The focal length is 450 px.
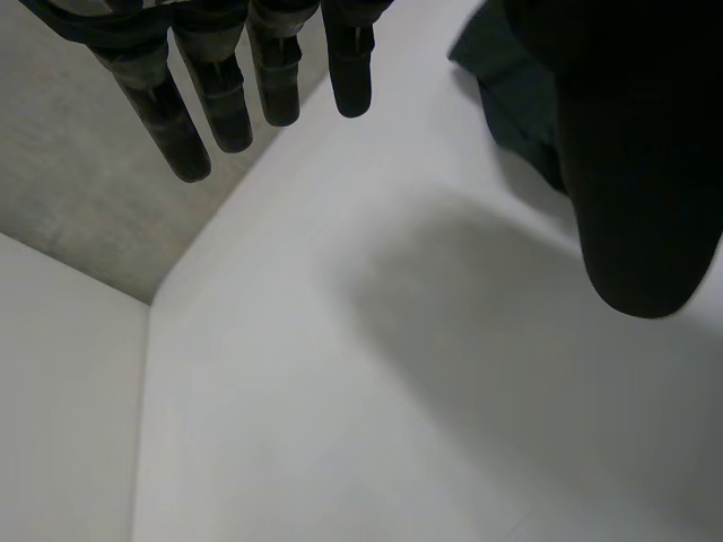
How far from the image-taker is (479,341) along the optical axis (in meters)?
0.188

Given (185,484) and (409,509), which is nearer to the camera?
(409,509)

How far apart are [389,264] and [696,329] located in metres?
0.156

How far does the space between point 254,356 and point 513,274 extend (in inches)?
7.85

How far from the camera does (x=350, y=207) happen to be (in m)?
0.337

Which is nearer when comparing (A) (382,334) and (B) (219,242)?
(A) (382,334)

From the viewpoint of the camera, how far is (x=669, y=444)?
4.91 inches

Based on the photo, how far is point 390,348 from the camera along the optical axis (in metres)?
0.224

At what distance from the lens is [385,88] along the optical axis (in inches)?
16.23

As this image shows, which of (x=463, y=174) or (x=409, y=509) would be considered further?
(x=463, y=174)

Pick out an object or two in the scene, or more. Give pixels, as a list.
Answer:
- shorts (508, 80)

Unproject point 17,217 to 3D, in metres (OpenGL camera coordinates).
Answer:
(-0.415, 0.069, -0.528)

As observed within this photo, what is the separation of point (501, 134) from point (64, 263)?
0.571m

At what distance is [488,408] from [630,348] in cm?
5.4

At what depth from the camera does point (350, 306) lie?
0.879 feet

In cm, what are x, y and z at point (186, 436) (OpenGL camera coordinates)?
(-13.2, -12.2, -33.2)

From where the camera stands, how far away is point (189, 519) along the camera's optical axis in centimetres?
27.4

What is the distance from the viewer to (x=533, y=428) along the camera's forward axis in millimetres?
153
